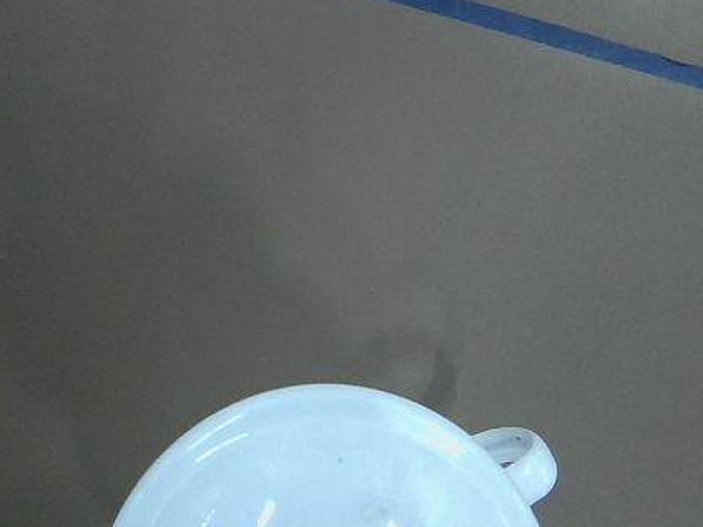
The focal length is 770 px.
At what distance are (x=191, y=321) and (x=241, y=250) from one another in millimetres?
36

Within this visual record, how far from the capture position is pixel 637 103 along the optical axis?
0.343 m

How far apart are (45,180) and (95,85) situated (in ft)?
0.145

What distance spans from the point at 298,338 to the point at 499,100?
0.133 metres

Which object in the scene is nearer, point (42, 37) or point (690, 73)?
point (42, 37)

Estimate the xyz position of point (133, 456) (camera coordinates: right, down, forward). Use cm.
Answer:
(-8.8, 7.8, 30.9)

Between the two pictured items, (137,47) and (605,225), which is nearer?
(137,47)

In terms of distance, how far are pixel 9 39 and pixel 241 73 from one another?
9.7cm

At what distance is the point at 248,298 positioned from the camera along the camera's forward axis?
1.043 feet

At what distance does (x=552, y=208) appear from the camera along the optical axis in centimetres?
33.7

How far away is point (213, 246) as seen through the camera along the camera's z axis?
0.316m

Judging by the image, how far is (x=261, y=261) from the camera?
31.9 cm

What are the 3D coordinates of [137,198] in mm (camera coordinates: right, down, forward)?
(-88, -27, 311)

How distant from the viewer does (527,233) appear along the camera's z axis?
336 millimetres

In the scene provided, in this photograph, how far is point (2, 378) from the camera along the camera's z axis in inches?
11.87

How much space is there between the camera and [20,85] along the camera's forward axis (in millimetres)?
305

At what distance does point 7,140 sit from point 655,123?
274 mm

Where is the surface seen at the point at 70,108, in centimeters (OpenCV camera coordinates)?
(-11.5, -6.4, 30.8)

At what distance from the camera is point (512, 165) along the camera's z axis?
335 millimetres

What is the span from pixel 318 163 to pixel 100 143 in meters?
0.091
